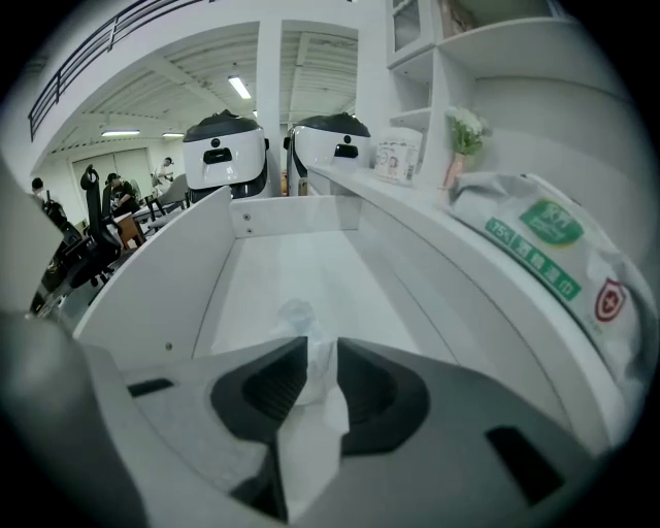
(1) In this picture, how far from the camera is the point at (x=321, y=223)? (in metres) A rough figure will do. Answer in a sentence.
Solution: The point at (x=321, y=223) lies at roughly 0.34 m from the camera.
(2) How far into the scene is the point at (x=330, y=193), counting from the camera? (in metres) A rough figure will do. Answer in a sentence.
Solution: The photo places the point at (x=330, y=193) at a depth of 0.33 m.
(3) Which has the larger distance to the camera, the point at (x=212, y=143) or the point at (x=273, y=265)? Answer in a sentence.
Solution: Of the pair the point at (x=212, y=143) and the point at (x=273, y=265), the one farther out is the point at (x=212, y=143).
